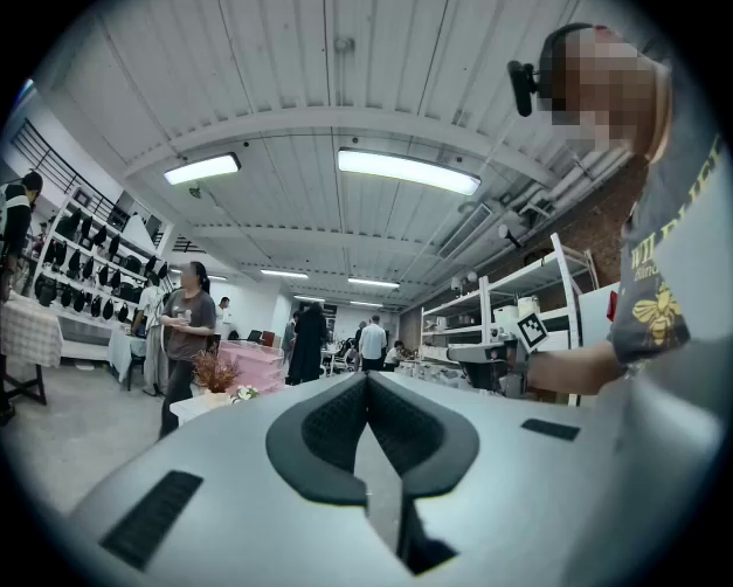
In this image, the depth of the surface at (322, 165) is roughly 162 centimeters.
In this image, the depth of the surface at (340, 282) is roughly 487 centimeters.
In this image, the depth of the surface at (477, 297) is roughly 208 centimeters.
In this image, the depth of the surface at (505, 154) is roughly 102 centimeters.
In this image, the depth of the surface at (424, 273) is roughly 408 centimeters.
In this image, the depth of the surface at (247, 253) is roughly 391 centimeters.
